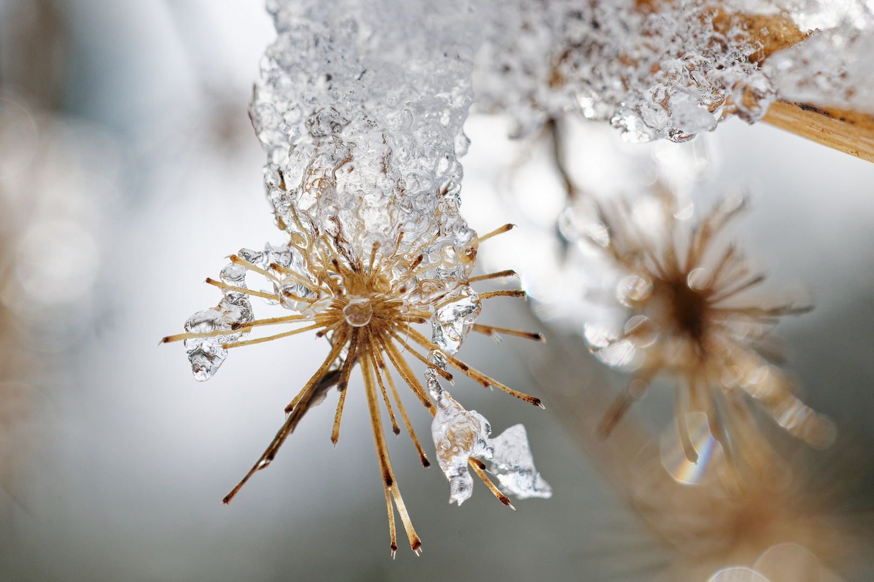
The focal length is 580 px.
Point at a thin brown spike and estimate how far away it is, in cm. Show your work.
Position in the image: (384, 454)
Opposite edges: (361, 359), (415, 552)
Apparent size = √((415 − 361)² + (552 − 359)²) = 200 px
Actual size ≈ 1.6 cm
Distance = focal length × actual size / apparent size = 580 × 1.6 / 200 = 4.6 cm
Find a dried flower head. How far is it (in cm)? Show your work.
Position in the image: (375, 334)
Opposite edges: (241, 251), (548, 487)
Apparent size = √((548 − 241)² + (487 − 251)²) = 387 px
Actual size ≈ 3.2 cm
Distance = focal length × actual size / apparent size = 580 × 3.2 / 387 = 4.8 cm
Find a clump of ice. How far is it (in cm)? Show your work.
Position in the image: (476, 444)
Opposite edges: (426, 378), (546, 498)
Apparent size = √((546 − 426)² + (498 − 378)²) = 170 px
Actual size ≈ 1.4 cm
Distance = focal length × actual size / apparent size = 580 × 1.4 / 170 = 4.8 cm
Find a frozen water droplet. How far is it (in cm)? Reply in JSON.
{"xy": [458, 443], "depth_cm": 4.5}
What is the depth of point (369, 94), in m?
0.047
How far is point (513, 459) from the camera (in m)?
0.047
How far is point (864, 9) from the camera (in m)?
0.043
